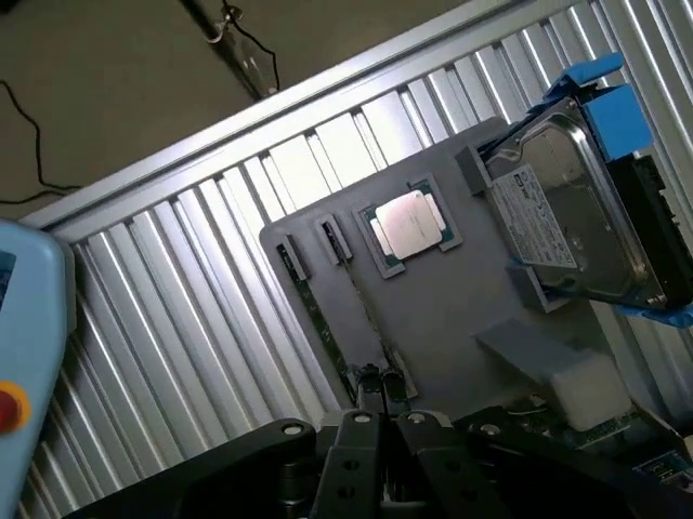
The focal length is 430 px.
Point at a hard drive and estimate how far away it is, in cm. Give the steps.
Position in the image: (564, 204)
Endpoints: (543, 113), (621, 303)
Span in pixels = sqrt((621 - 543)^2 + (303 - 113)^2) = 205 px
Real span ≈ 9.9 cm
Depth = focal length * real span / span in pixels = 430 * 9.9 / 205 = 20.8 cm
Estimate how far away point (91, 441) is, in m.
0.34
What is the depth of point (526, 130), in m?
0.22
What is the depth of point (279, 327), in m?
0.33
